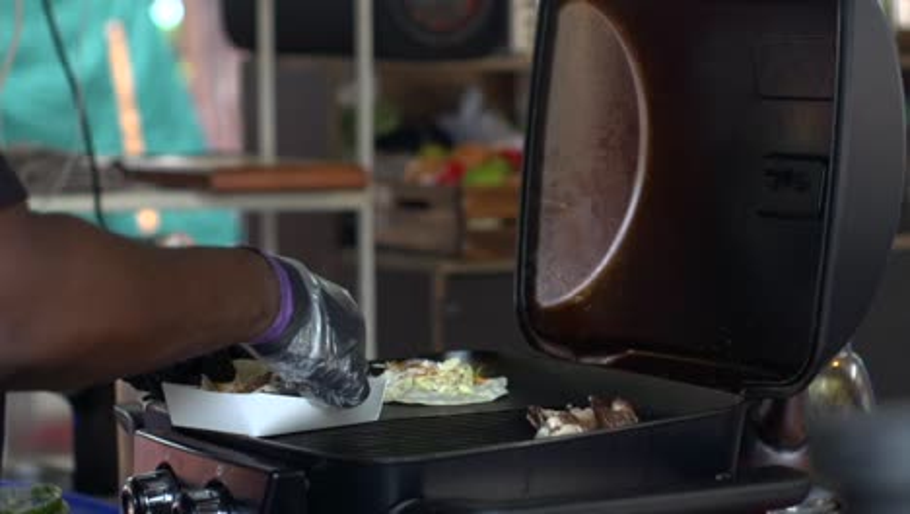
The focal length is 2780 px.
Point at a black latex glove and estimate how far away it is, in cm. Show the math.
Position in the image: (319, 343)
Edge pixels: (300, 263), (335, 405)
Span in pixels = √((335 − 300)² + (405 − 263)²) = 146 px
Real span ≈ 11.9 cm
Depth = focal length × real span ÷ span in pixels = 2780 × 11.9 ÷ 146 = 226.6 cm
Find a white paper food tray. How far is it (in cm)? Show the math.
Position in the image: (263, 411)
Edge pixels: (168, 411), (380, 411)
Span in pixels = 380 − 168 = 212 px
Real span ≈ 17.5 cm
Depth = focal length × real span ÷ span in pixels = 2780 × 17.5 ÷ 212 = 229.5 cm
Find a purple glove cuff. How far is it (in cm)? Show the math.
Position in the image: (282, 306)
Edge pixels: (275, 341), (279, 261)
Span in pixels = √((279 − 275)² + (341 − 261)²) = 80 px
Real span ≈ 6.4 cm
Depth = focal length × real span ÷ span in pixels = 2780 × 6.4 ÷ 80 = 222.4 cm
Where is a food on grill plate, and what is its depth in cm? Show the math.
Position in the image: (440, 384)
Edge pixels: (385, 380), (506, 388)
Span in pixels = √((506 − 385)² + (388 − 380)²) = 121 px
Real span ≈ 11.0 cm
Depth = focal length × real span ÷ span in pixels = 2780 × 11.0 ÷ 121 = 252.7 cm
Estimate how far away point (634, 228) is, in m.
2.695
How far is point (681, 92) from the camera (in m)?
2.638
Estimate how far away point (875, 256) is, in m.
2.388
